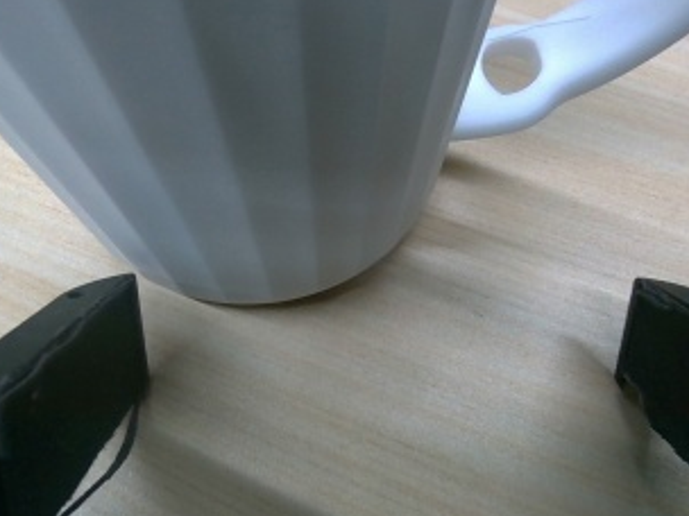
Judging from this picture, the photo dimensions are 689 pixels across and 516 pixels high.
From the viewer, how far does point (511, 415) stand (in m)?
0.094

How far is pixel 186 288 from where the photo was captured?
86 millimetres

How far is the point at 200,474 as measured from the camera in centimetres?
8.9

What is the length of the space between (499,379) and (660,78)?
10.0 cm

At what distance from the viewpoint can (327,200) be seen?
0.071m

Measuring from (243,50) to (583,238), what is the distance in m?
0.092

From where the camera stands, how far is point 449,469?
3.55 inches

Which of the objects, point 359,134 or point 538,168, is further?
point 538,168

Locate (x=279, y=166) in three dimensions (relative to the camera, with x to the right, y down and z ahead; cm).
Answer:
(-0.8, -1.1, 6.1)

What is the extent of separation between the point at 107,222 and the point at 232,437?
46mm

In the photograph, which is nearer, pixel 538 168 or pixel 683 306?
pixel 683 306

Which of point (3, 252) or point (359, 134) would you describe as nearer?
point (359, 134)

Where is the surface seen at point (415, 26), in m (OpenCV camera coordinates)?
(0.007, -0.024, 0.051)

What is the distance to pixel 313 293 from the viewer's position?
0.327 ft

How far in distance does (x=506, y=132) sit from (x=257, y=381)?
0.228ft

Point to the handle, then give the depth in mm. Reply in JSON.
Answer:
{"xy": [585, 48], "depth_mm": 90}

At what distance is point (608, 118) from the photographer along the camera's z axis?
0.129 metres

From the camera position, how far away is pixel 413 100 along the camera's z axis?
62 mm
